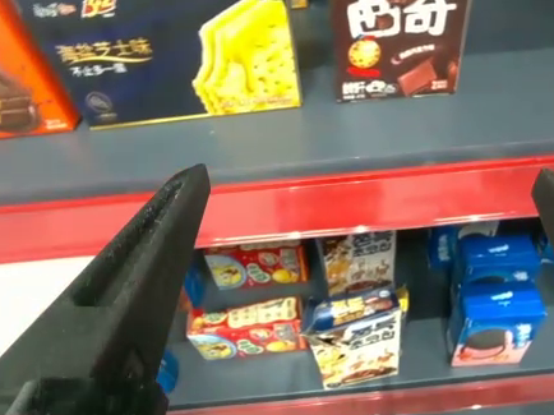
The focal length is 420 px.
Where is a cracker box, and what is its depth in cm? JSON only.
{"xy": [166, 40], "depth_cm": 26.5}
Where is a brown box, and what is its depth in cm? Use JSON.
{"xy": [398, 8], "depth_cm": 27.0}
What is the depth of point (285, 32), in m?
0.273
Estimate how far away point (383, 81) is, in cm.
30.6
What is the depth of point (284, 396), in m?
0.556
